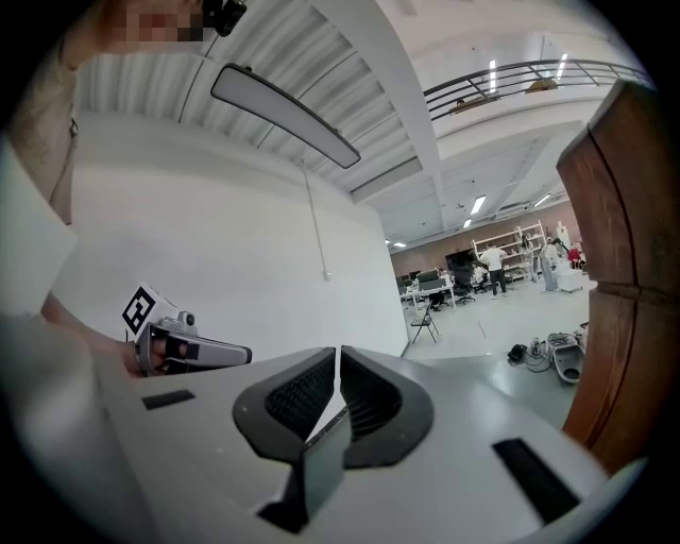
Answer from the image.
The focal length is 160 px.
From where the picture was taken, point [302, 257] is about 1.36 metres away.
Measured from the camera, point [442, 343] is 2.59 metres away.
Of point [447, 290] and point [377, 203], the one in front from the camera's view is point [377, 203].
